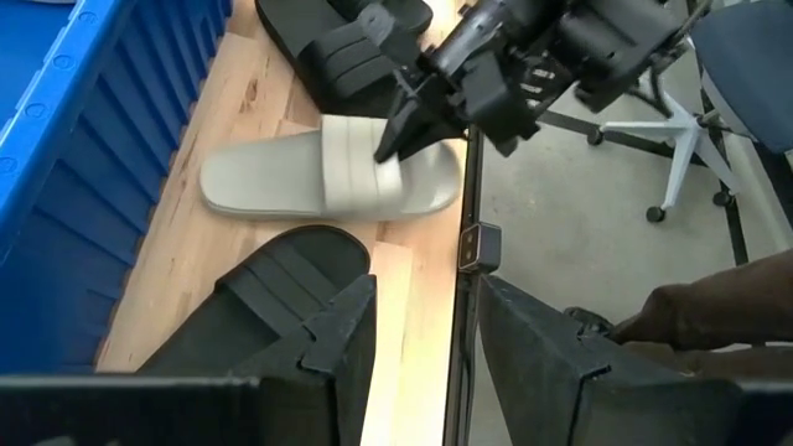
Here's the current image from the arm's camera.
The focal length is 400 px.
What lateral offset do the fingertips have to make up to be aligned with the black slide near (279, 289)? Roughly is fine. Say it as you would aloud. left eleven centimetres
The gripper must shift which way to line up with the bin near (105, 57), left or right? left
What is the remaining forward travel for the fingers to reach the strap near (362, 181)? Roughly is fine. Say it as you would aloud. twenty-seven centimetres
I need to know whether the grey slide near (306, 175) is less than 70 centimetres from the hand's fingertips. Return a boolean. true
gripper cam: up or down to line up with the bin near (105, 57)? up
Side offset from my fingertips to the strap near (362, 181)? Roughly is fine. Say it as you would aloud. left five centimetres
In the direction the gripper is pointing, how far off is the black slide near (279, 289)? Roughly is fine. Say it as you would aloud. twenty centimetres
